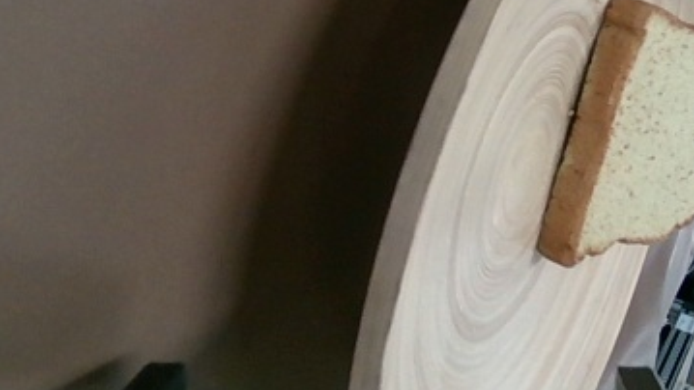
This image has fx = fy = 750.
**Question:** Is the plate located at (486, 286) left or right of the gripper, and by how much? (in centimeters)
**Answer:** 2.3 cm right.

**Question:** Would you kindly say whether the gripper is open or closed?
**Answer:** The gripper appears to be open, as its two dark fingertips are far apart at the bottom edge of the photo.

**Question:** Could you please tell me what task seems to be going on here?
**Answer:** The gripper seems to be handling a slice of bread on a round wooden board, either about to pick it up or having just put it down.

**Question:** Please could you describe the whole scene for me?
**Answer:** A pale, round wooden surface with a ring-shaped grain pattern fills much of the right half of the photo, with a piece of bread with a brown crust resting on it near the right edge. The left half is a plain brown surface with a dark shadow beside the wood. Dark gripper tips show along the bottom edge, and some dark and metallic-looking items are partly visible at the lower right.

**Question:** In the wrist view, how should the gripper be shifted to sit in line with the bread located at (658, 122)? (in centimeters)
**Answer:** 9.9 cm right, then 3.9 cm up.

